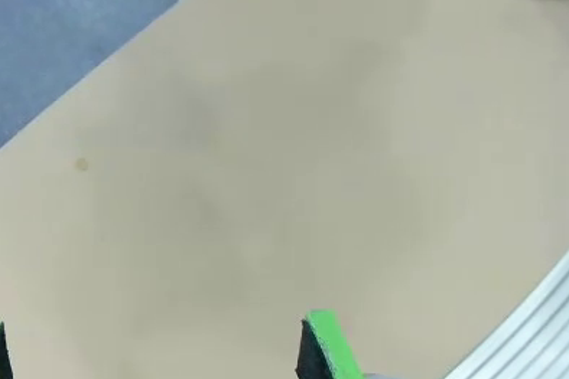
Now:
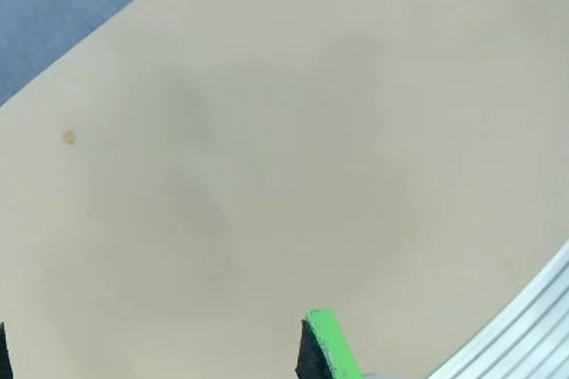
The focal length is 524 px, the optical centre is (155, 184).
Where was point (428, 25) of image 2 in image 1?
[425, 44]
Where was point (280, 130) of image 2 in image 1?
[284, 152]
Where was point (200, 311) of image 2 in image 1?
[210, 328]
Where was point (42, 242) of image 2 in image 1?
[57, 264]
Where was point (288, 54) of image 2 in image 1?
[290, 77]
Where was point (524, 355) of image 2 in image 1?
[529, 361]
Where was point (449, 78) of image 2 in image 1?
[447, 95]
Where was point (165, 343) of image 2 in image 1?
[178, 359]
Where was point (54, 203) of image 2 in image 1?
[68, 227]
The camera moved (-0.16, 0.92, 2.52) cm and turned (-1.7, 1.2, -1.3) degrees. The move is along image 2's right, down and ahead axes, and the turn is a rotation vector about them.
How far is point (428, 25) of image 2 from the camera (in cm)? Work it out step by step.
Same point in image 1: (425, 44)
Lens distortion: too large to triangulate
Depth ≈ 58.4 cm
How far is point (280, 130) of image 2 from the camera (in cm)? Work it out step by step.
Same point in image 1: (284, 152)
Lens distortion: small
With the camera's turn undone = (284, 152) rotated by (1.7, -1.2, 1.3) degrees = (274, 139)
Parallax in y = 139 − 130 = 9 px, too small to triangulate
Depth ≈ 60.9 cm
